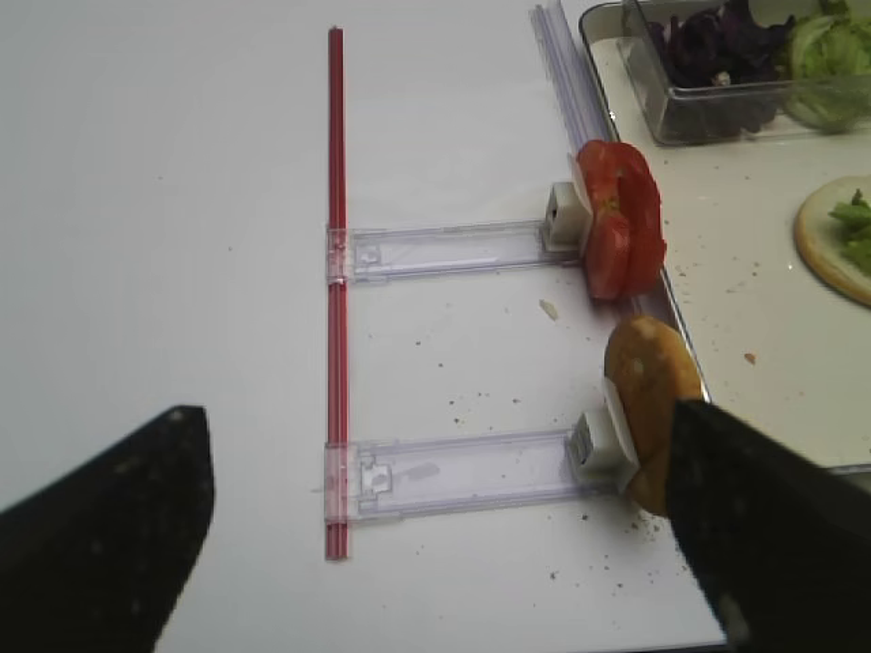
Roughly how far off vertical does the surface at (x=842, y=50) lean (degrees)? about 64 degrees
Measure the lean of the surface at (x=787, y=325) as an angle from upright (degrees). about 90 degrees
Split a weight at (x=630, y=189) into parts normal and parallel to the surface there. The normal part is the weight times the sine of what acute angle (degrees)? about 55 degrees
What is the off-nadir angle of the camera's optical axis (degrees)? about 31 degrees
